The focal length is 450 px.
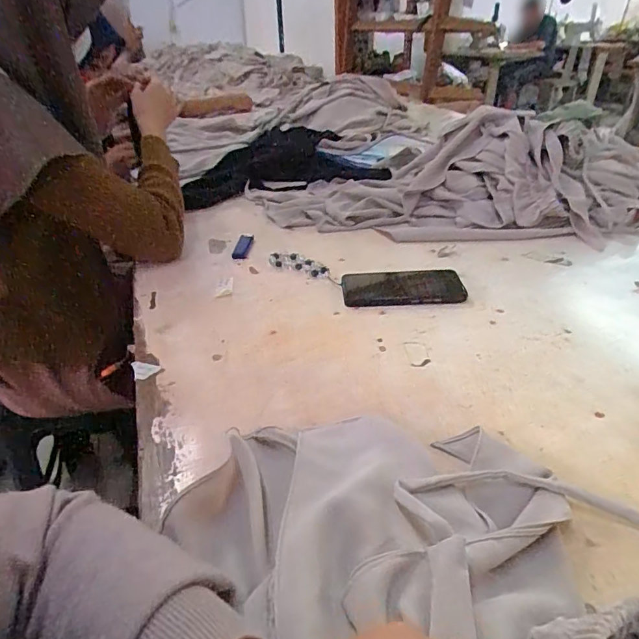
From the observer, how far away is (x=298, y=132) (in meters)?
1.235

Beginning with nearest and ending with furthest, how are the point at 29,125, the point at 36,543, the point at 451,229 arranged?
the point at 36,543
the point at 29,125
the point at 451,229

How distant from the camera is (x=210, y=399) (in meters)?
0.468

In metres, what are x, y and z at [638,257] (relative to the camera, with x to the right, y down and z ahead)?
(0.493, -0.095, 0.702)

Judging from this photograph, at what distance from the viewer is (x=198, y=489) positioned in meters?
0.333

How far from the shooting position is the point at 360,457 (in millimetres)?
379

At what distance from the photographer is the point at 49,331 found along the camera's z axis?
0.720 metres

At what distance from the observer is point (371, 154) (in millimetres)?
1170

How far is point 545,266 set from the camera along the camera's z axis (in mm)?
675

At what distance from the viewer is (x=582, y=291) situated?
0.607m

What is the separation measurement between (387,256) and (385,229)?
12.0 centimetres

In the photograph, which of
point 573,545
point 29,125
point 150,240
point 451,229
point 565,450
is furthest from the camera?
point 451,229

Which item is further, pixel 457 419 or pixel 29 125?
pixel 29 125

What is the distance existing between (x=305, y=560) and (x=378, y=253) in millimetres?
510

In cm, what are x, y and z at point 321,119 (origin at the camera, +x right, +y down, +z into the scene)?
(0.6, -61.2, 138.5)

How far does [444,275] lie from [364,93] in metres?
1.071

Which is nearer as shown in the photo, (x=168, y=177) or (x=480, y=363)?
(x=480, y=363)

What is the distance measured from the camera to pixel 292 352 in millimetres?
531

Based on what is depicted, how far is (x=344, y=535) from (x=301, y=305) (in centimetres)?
35.7

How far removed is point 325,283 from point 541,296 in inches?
11.45

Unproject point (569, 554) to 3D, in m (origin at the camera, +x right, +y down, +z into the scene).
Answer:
(0.175, 0.164, 0.317)

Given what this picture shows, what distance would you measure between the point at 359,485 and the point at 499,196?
0.627m

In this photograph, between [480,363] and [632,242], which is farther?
[632,242]
